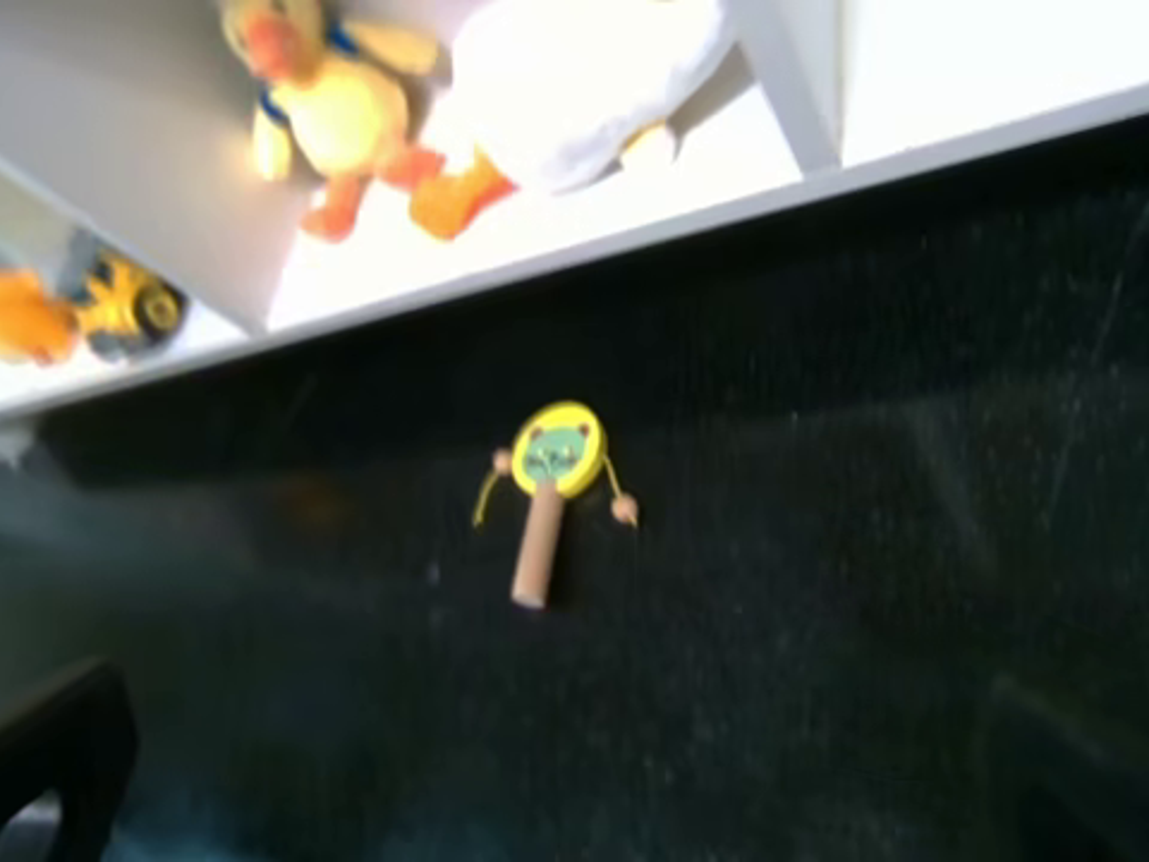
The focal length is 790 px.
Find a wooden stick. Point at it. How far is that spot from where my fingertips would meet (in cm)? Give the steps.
Where the fingertips would meet: at (510, 679), depth: about 9.9 cm
Wooden stick: at (549, 501), depth: about 37.1 cm
Forward = object depth - fingertip depth = 37.1 - 9.9 = 27.2 cm
Right of the fingertips: about 1.9 cm
Down from the fingertips: about -0.1 cm
Straight-line distance = sqrt(forward^2 + right^2 + down^2) = sqrt(27.2^2 + 1.9^2 + (-0.1)^2) = 27.3 cm
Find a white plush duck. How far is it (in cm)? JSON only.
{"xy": [573, 85], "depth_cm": 28.6}
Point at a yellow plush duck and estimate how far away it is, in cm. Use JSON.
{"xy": [333, 108], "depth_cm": 41.1}
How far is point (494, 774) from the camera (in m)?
0.34
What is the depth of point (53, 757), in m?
0.09
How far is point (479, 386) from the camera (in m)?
0.46
